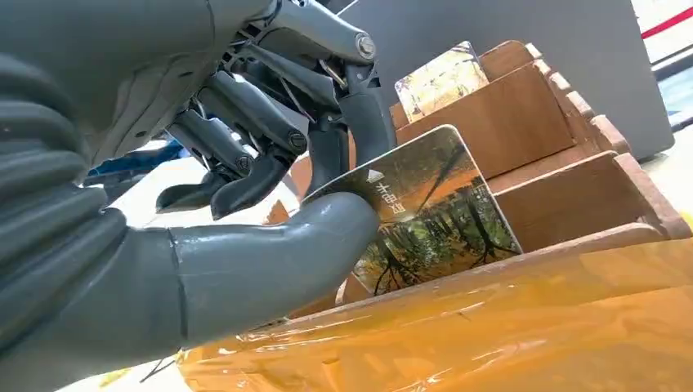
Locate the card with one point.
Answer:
[434,212]

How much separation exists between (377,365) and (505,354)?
0.037 m

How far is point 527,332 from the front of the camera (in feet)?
0.291

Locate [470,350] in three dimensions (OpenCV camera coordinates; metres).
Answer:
(0.034, 0.041, 0.096)

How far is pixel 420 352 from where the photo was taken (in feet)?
0.332

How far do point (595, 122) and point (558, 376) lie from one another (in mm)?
75

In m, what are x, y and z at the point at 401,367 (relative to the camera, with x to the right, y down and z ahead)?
(0.017, 0.050, 0.104)

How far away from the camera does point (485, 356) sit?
0.094 metres

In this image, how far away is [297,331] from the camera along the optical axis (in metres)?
0.116

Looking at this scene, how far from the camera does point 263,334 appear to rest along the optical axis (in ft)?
0.399

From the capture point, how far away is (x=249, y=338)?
0.124 metres

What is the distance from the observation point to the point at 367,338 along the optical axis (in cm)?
10.6

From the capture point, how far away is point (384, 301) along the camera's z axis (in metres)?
0.102

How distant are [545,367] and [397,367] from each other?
39 millimetres

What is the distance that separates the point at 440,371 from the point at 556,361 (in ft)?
0.099
